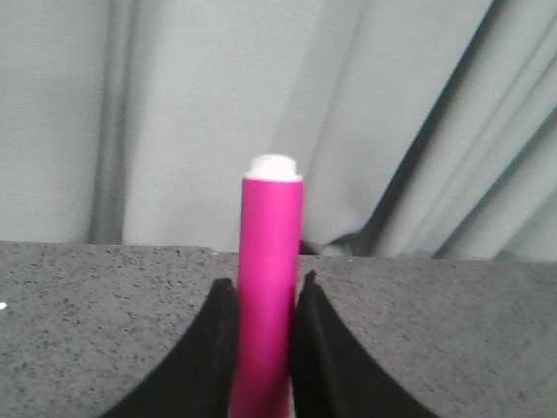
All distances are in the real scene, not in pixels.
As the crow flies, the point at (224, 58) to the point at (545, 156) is 319 mm.
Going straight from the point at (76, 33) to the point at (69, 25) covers 6 mm.
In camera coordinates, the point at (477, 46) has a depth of 345 mm.
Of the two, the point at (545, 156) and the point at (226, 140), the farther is the point at (545, 156).
